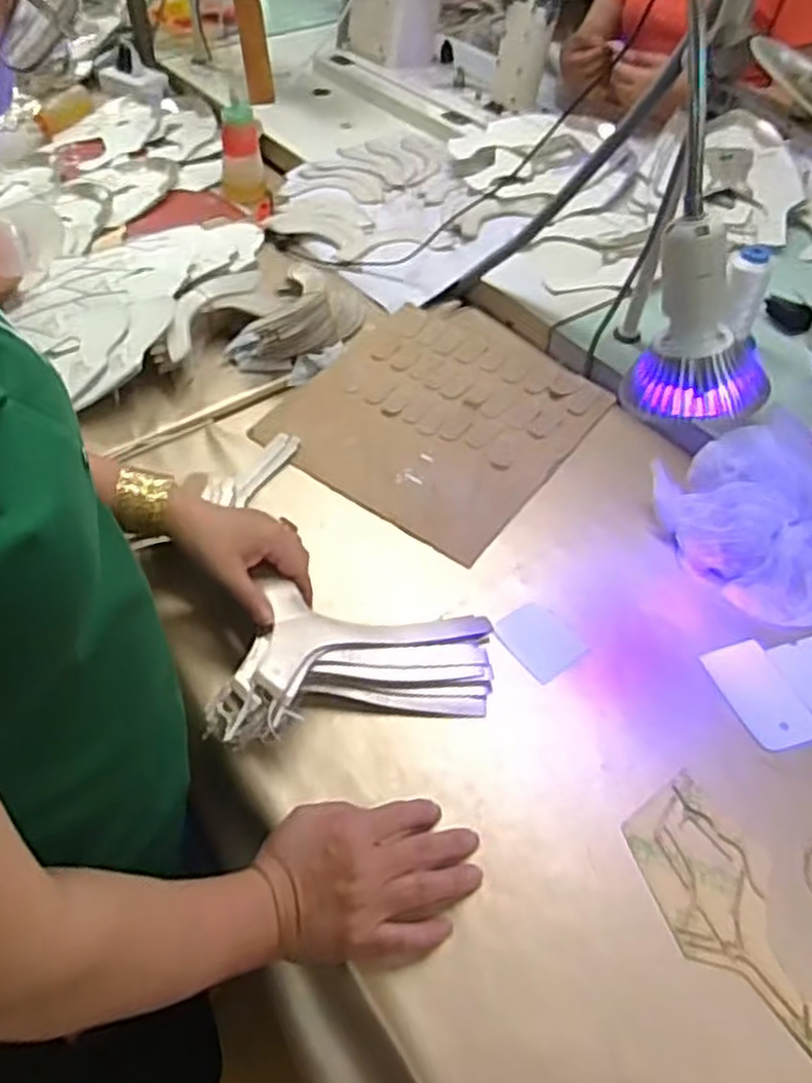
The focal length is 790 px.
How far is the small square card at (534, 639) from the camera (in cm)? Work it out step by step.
Opposite edges: (511, 611), (567, 671)
Real size: about 6.6 cm
Size in the image = sqrt((567 - 511)^2 + (671 - 611)^2) = 82 px
Depth = focal length * real size / size in the image = 790 * 6.6 / 82 = 63.6 cm
